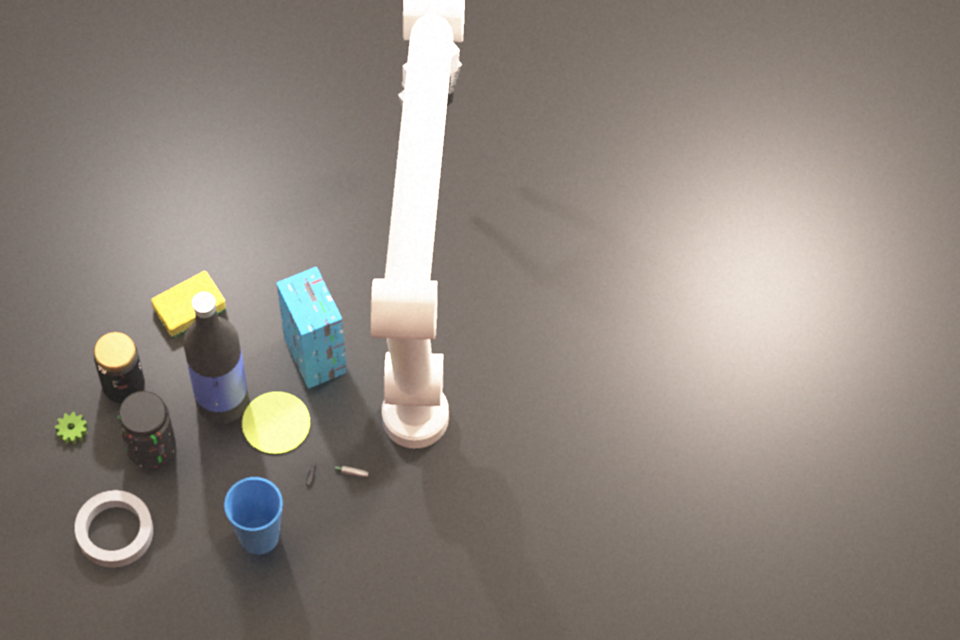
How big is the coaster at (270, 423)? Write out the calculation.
Real size ~ 9.5 cm
Endpoints: (242, 423), (309, 423)
Apparent size = 309 - 242 = 67 px
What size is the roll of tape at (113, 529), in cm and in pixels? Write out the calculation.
Real size ~ 10.6 cm
Endpoints: (75, 529), (152, 529)
Apparent size = 152 - 75 = 77 px
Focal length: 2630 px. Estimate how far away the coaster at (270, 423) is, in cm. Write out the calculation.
Distance from the camera = focal length * real size / apparent size = 2630 * 9.5 / 67 = 372.9 cm
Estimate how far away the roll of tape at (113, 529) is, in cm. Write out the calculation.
Distance from the camera = focal length * real size / apparent size = 2630 * 10.6 / 77 = 362.1 cm
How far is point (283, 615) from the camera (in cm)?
360.4
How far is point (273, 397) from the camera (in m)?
3.750
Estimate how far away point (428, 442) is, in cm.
370.8
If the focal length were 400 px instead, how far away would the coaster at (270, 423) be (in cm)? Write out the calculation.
Distance from the camera = focal length * real size / apparent size = 400 * 9.5 / 67 = 56.7 cm
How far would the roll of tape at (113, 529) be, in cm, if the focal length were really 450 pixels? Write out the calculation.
Distance from the camera = focal length * real size / apparent size = 450 * 10.6 / 77 = 61.9 cm
